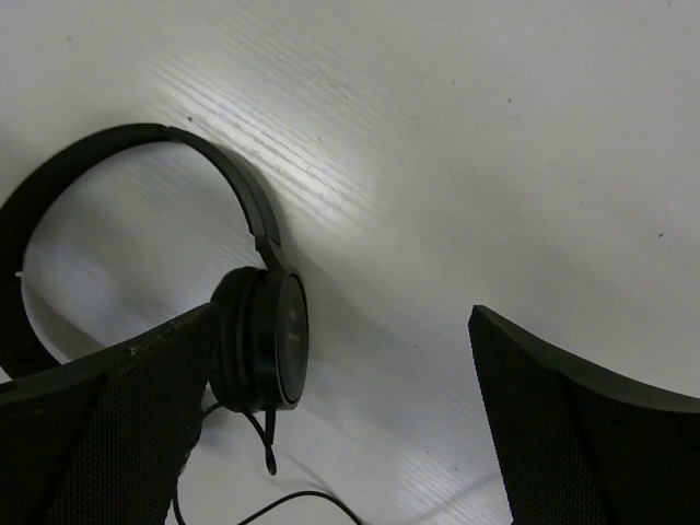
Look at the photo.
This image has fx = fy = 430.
> Are the fingertips left or right of the headphones seen at [260, 358] from this viewpoint?
Right.
> Which horizontal direction in the frame should the gripper slide to get away from the earcup seen at [232, 380]?
Right.
